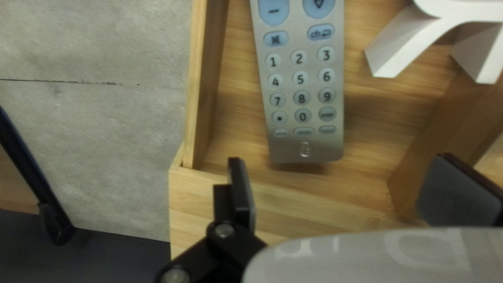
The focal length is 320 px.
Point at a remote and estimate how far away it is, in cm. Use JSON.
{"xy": [299, 25], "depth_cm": 17.7}
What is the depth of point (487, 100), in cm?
16.7
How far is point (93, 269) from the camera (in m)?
0.612
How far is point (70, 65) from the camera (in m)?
0.367
